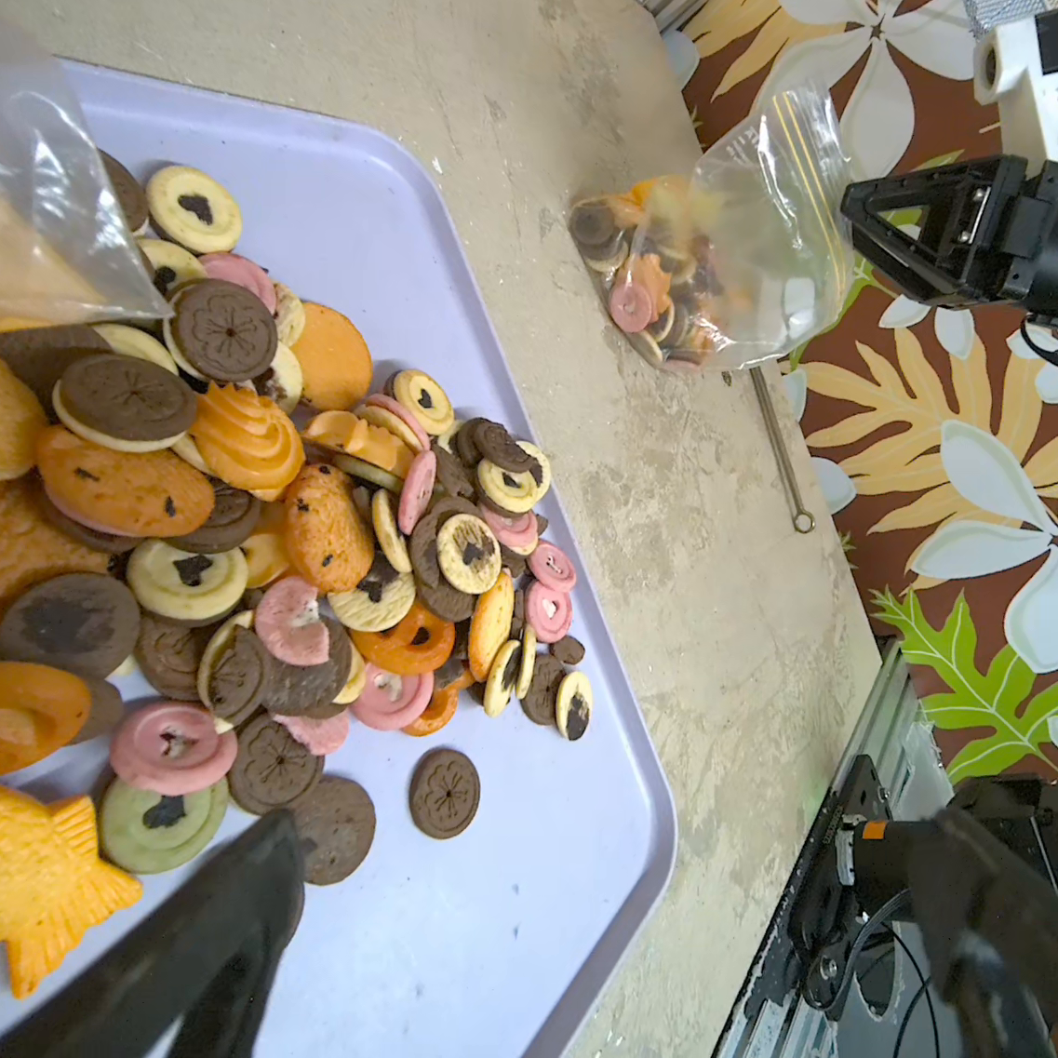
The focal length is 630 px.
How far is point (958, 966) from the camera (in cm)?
8.6
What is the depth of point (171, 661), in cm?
18.2
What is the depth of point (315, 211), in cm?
27.6
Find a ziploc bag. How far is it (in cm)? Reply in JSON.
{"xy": [719, 254], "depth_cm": 42.6}
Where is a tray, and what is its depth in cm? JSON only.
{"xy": [459, 952], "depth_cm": 23.9}
